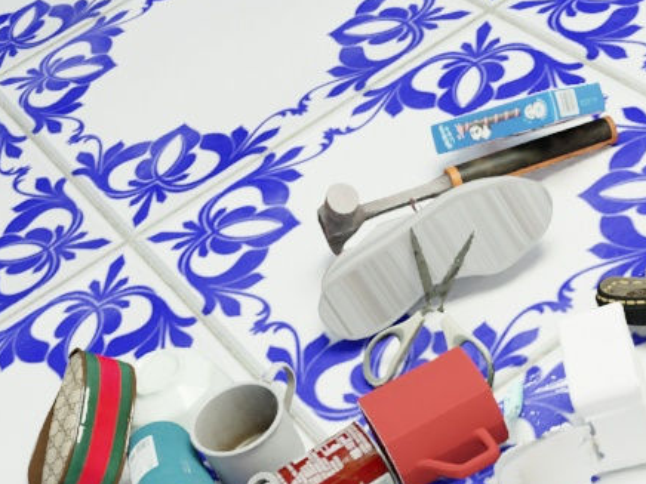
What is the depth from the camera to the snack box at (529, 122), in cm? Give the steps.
Edge pixels: (432, 140), (603, 93)
Actual size parallel to the image plane ≈ 17.3 cm
Apparent size = sqrt((603 - 432)^2 + (140 - 93)^2) = 177 px
Focal length ≈ 1360 px
Distance from the camera = focal length * actual size / apparent size = 1360 * 17.3 / 177 = 132.9 cm
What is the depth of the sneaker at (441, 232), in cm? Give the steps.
Edge pixels: (318, 309), (550, 195)
Actual size parallel to the image plane ≈ 24.0 cm
Apparent size = sqrt((550 - 318)^2 + (309 - 195)^2) = 258 px
Distance from the camera = focal length * actual size / apparent size = 1360 * 24.0 / 258 = 126.5 cm
